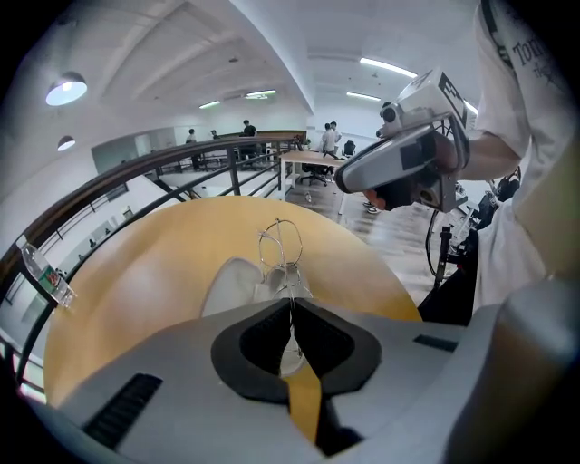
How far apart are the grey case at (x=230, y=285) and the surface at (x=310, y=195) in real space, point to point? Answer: 251.5 centimeters
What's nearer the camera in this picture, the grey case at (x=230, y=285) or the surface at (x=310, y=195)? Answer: the grey case at (x=230, y=285)
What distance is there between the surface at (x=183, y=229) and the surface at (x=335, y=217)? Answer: 189.2 centimeters
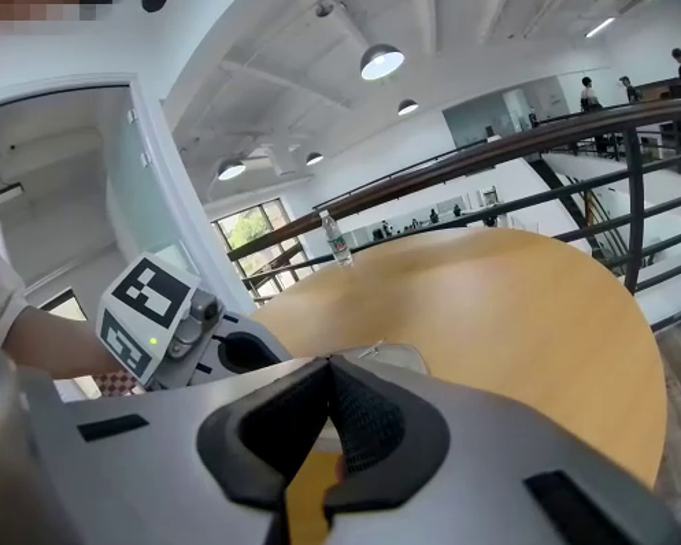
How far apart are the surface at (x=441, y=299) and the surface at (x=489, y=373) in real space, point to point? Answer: 18.9 centimeters
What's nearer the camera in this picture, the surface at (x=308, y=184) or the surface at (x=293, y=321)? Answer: the surface at (x=293, y=321)
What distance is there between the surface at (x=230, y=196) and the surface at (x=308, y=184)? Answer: 266.9 centimeters
